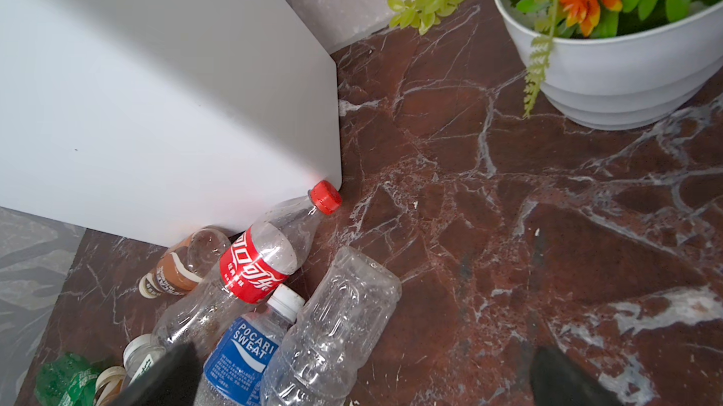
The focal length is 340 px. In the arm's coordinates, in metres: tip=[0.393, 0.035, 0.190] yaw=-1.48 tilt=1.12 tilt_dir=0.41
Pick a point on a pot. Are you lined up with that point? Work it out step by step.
Pot: at (645, 73)
Going straight down, the gripper lands at: (505, 376)
Error right in the image ≈ 0.116 m
Error up in the image ≈ 0.120 m
Image right, in the arm's axes = (cos(yaw), sin(yaw)) = (cos(-1.48), sin(-1.48)) = (0.091, -0.996)
Image up, in the arm's axes = (-sin(yaw), cos(yaw)) = (0.996, 0.091)
Move = error right × image right + error up × image up = 0.116 × (0.091, -0.996) + 0.120 × (0.996, 0.091) = (0.130, -0.105) m
Goal = tip + move = (0.393, 0.035) + (0.130, -0.105) = (0.523, -0.070) m
Length of the move = √(0.130² + (-0.105)²) = 0.167 m
Lined up (within 0.02 m)? 0.167 ≥ 0.02, so no
